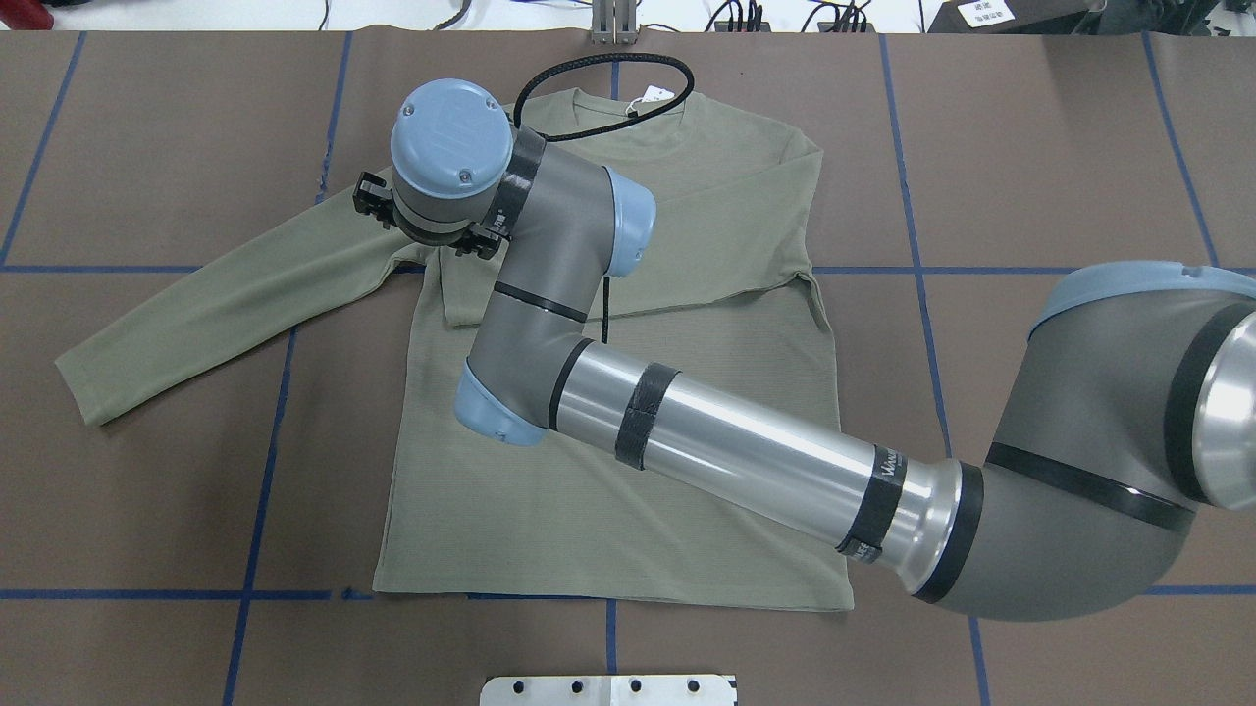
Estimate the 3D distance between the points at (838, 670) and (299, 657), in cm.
57.5
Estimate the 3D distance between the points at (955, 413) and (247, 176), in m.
0.976
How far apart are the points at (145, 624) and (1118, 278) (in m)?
0.939
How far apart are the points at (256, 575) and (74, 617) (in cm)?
18.9
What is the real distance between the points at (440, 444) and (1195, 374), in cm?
70.1
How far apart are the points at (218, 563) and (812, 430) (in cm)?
67.8
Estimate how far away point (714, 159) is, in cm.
96.0
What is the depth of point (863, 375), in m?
0.853
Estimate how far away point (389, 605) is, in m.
0.751
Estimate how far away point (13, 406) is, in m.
0.822
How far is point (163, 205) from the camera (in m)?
0.929
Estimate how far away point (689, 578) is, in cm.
76.1
